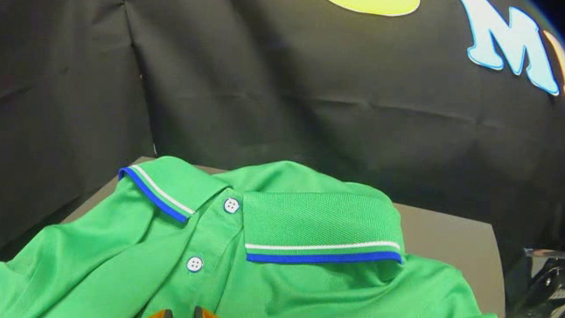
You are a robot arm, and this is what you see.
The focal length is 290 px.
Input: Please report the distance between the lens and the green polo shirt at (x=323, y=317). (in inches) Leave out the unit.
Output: 5.0
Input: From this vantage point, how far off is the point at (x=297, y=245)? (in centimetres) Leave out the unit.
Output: 16.5
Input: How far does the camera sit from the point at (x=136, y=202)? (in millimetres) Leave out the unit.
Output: 189
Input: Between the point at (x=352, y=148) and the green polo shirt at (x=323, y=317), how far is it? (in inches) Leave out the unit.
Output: 27.0
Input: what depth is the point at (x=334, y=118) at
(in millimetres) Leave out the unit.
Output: 756
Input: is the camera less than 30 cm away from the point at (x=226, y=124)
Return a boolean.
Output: false
